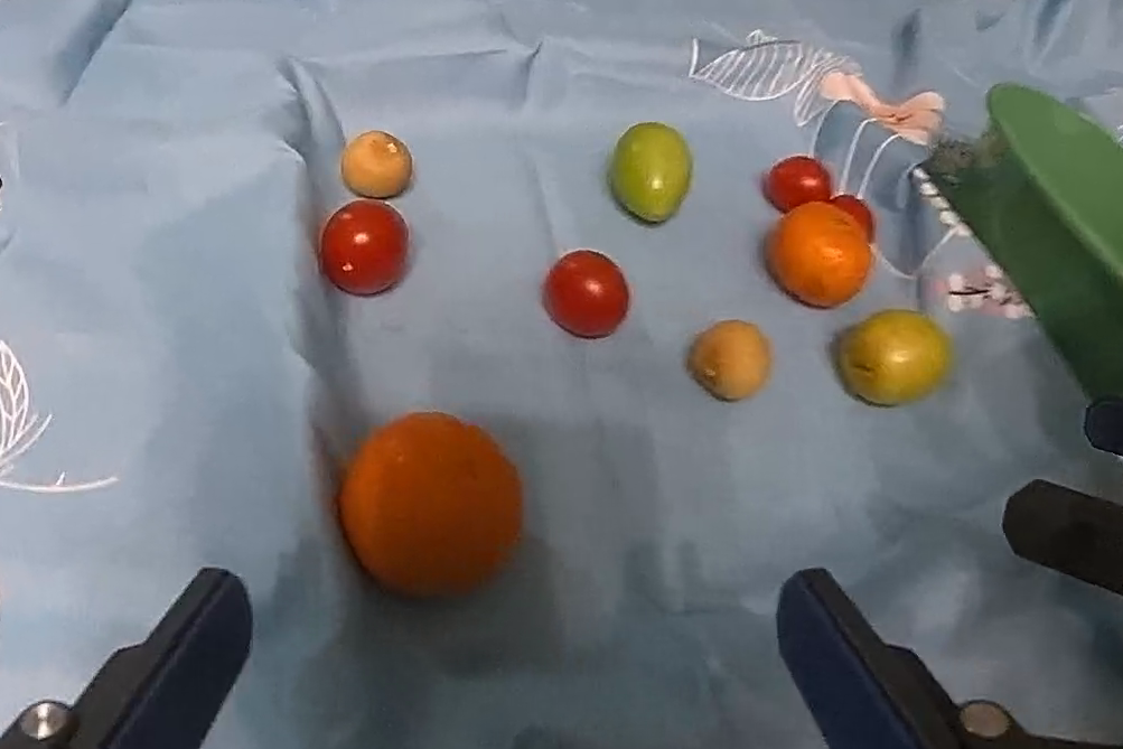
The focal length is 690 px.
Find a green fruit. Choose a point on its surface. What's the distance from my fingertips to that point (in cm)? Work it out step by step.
Where the fingertips would meet: at (523, 566), depth ≈ 13.1 cm
Green fruit: at (648, 168), depth ≈ 25.6 cm
Ahead = object depth − fingertip depth = 25.6 − 13.1 = 12.5 cm
Right of the fingertips ≈ 4.9 cm
Down from the fingertips ≈ -12.0 cm
Total distance = √(ahead² + right² + down²) = √(12.5² + 4.9² + (-12.0)²) = 18.0 cm
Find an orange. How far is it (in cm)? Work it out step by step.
Pixel: (431, 496)
Edge pixels: (379, 428), (483, 584)
Span in the image = √((483 − 379)² + (584 − 428)²) = 187 px
Actual span ≈ 4.4 cm
Distance from the camera = focal length × actual span ÷ span in the image = 690 × 4.4 ÷ 187 = 16.2 cm
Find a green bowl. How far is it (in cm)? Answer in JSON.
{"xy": [1084, 233], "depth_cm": 19.5}
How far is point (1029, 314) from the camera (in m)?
0.23
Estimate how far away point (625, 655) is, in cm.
16.7
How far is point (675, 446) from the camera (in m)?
0.21
